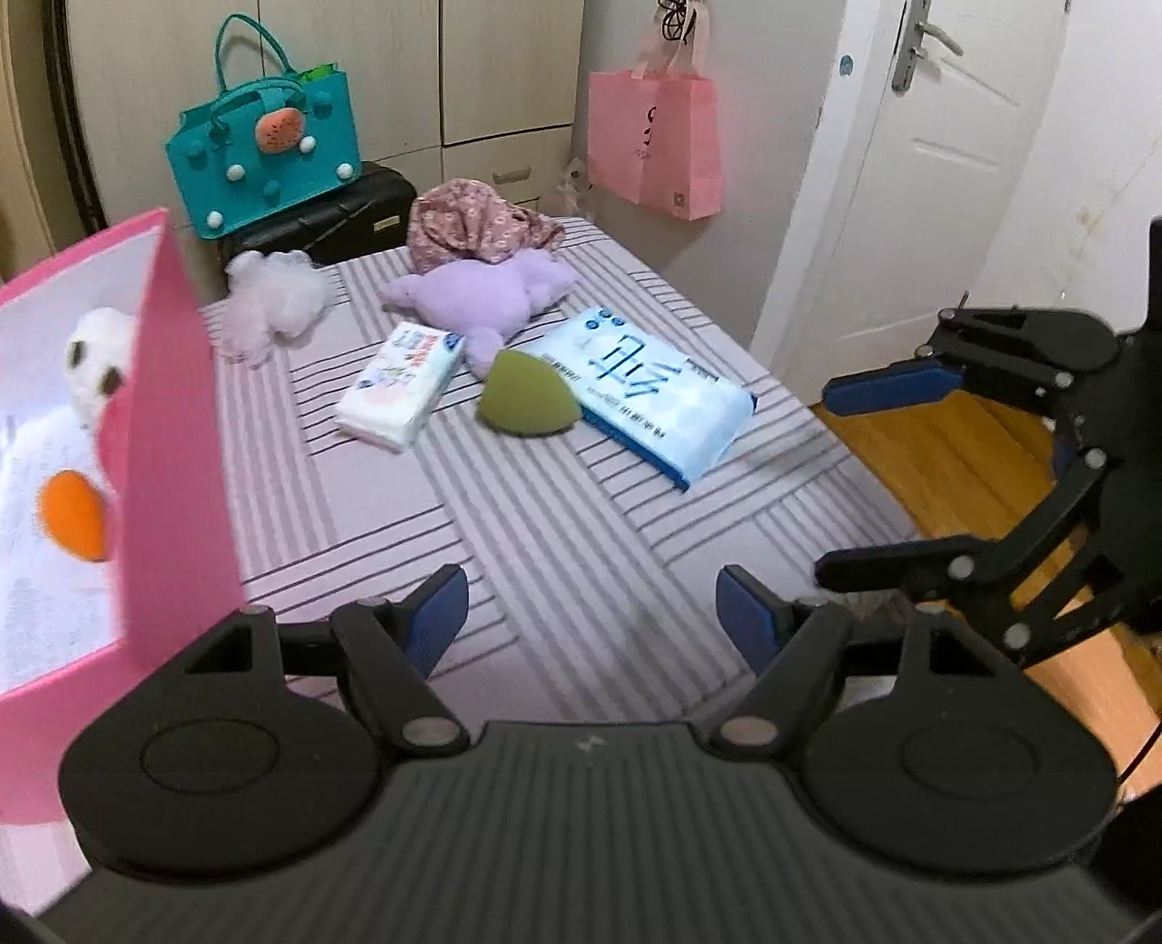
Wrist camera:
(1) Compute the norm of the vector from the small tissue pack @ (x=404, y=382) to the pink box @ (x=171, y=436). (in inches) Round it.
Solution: Somewhere around 5 inches.
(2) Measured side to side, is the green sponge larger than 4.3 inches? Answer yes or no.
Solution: no
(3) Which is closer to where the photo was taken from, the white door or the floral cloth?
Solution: The floral cloth, it seems.
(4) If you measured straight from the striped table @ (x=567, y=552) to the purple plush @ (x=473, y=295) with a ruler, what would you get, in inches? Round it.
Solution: roughly 6 inches
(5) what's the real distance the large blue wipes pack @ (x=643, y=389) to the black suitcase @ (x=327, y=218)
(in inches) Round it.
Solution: Somewhere around 27 inches.
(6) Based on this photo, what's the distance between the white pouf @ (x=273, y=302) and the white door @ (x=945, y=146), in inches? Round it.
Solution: My estimate is 46 inches.
